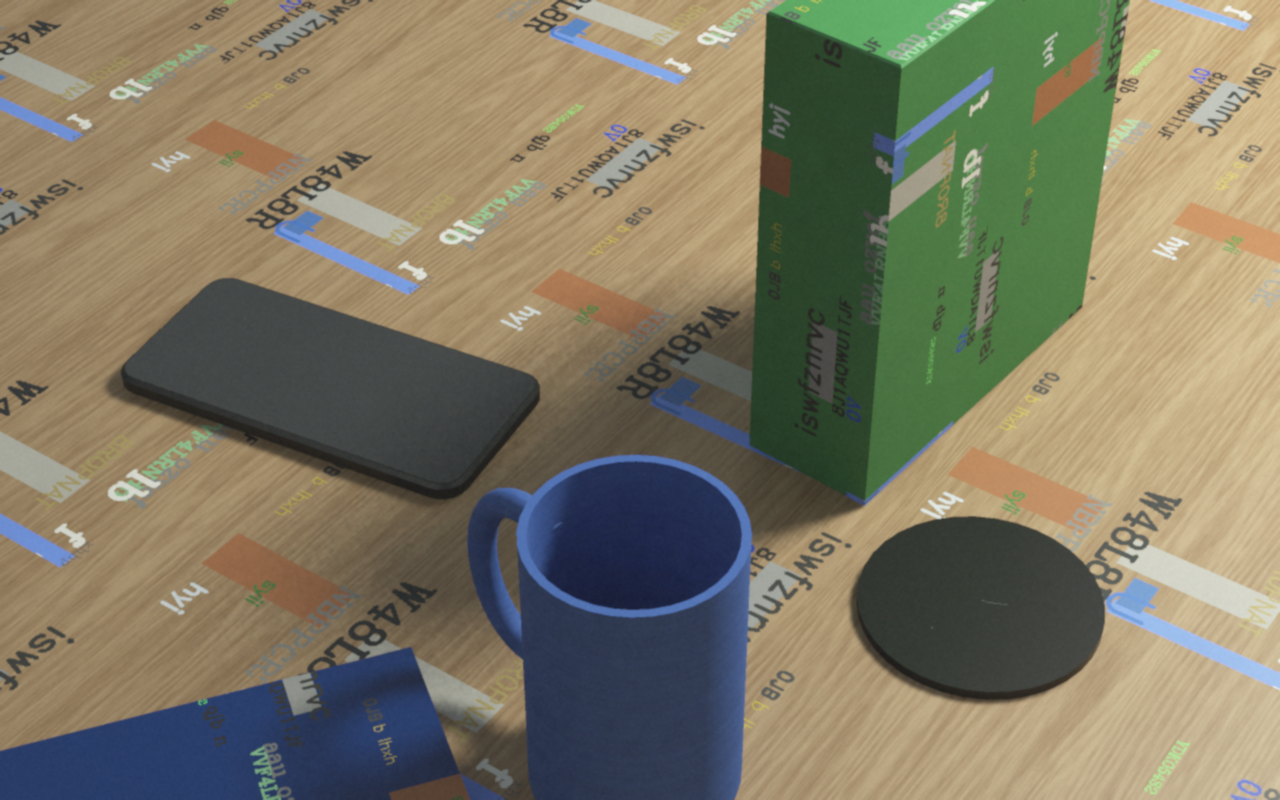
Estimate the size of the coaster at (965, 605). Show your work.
Actual span ≈ 8.8 cm
Endpoints: (857, 594), (1104, 621)
Apparent span = √((1104 - 857)² + (621 - 594)²) = 248 px
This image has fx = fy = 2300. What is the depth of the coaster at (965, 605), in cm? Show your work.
Distance = focal length × actual span / apparent span = 2300 × 8.8 / 248 = 81.6 cm
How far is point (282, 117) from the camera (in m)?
1.076
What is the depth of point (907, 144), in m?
0.772
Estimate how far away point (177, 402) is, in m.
0.910
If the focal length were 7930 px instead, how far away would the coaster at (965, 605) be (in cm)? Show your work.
Distance = focal length × actual span / apparent span = 7930 × 8.8 / 248 = 281.4 cm
